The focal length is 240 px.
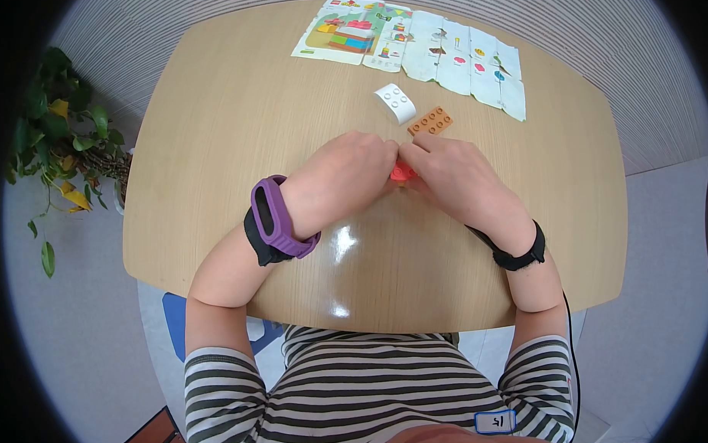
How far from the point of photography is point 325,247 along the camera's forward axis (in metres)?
0.30

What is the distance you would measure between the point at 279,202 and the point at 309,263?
147 millimetres

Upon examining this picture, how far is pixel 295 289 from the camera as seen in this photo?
296 millimetres

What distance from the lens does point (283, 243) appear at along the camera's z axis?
166 millimetres

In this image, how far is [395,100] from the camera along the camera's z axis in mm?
282

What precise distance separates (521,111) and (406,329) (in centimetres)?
40.0

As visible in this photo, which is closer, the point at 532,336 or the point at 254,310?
the point at 532,336

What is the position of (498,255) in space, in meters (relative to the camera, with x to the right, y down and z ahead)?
(0.151, 0.036, 0.212)

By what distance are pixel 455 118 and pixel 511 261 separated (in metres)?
0.22

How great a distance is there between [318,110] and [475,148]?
219 mm

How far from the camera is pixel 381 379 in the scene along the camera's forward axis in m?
0.20

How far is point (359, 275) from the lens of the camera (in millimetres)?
296

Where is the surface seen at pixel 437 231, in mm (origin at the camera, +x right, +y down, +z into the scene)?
(109, 13, 296)

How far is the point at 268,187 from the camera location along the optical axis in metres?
0.17

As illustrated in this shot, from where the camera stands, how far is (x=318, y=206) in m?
0.17

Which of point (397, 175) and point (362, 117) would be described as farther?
point (362, 117)

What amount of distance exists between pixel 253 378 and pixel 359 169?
8.76 inches

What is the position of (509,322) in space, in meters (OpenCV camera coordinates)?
(0.248, 0.163, 0.292)

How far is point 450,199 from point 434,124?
160mm

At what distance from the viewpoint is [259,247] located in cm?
18.3
